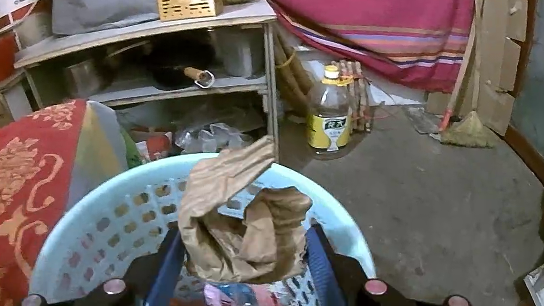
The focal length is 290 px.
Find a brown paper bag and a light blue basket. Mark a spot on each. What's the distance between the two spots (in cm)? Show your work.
Brown paper bag: at (259, 248), depth ≈ 10.5 cm
Light blue basket: at (121, 222), depth ≈ 26.6 cm
Offset across the image ≈ 13.0 cm
Depth offset = 26.6 - 10.5 = 16.1 cm
Distance = sqrt(offset across the image^2 + depth offset^2) = sqrt(13.0^2 + 16.1^2) = 20.7 cm
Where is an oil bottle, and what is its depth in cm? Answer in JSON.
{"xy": [328, 123], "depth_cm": 96.7}
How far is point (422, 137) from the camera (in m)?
1.118
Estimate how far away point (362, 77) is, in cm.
112.4
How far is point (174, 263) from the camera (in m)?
0.098
